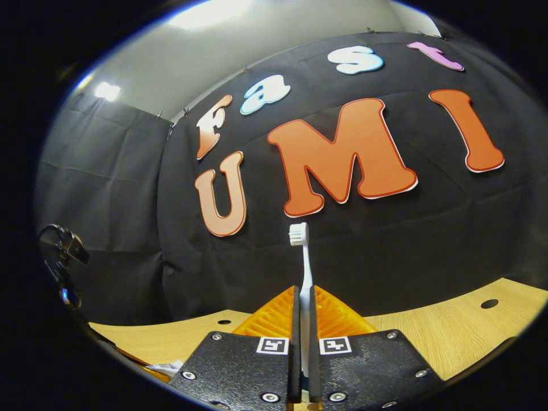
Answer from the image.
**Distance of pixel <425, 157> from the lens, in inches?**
13.5 inches.

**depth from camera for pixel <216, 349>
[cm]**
5.7 centimetres.

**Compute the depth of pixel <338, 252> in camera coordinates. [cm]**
45.1 centimetres.

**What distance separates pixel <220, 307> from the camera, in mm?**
685 millimetres.

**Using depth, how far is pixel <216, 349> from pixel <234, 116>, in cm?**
88.3 centimetres.

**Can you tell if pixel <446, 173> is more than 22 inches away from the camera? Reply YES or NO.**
NO.

